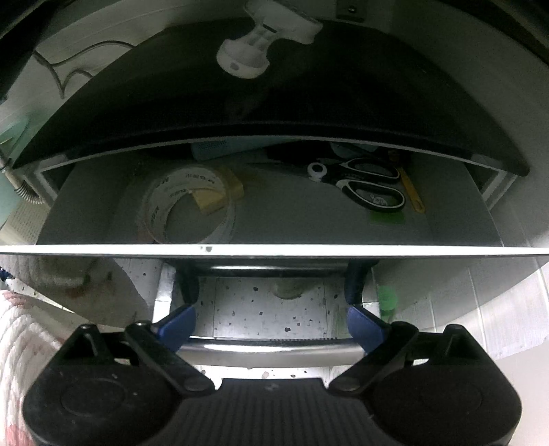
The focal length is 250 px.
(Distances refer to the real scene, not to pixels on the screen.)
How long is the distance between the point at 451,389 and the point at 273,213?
0.780 ft

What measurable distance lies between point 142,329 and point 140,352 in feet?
0.06

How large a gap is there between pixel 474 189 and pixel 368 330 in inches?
7.48

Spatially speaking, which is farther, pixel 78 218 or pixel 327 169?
pixel 327 169

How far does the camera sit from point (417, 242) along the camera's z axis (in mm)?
254

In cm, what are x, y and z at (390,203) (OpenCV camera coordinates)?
(13.5, -5.6, 27.4)

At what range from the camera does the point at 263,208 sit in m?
0.27

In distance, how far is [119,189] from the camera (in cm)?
27.5

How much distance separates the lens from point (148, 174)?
29.8 cm

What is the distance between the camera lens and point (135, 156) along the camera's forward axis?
0.30m

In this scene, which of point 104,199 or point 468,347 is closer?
point 468,347

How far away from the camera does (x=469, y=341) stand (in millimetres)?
73

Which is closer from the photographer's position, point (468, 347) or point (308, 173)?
point (468, 347)

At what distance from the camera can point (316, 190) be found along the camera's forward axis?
0.928ft

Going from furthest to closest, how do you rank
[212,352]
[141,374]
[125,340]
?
[212,352] → [125,340] → [141,374]

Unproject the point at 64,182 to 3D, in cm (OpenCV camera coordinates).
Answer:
(-20.7, -6.9, 18.3)

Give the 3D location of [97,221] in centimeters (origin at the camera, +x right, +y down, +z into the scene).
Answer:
(-20.1, -3.5, 24.0)

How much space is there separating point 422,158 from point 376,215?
10.2 cm

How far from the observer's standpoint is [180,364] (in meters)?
0.07

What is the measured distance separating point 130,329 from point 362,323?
9.9 centimetres

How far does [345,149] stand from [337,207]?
3.24 inches

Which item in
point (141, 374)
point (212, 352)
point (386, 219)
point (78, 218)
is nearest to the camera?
point (141, 374)

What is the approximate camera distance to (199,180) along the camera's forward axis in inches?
10.14
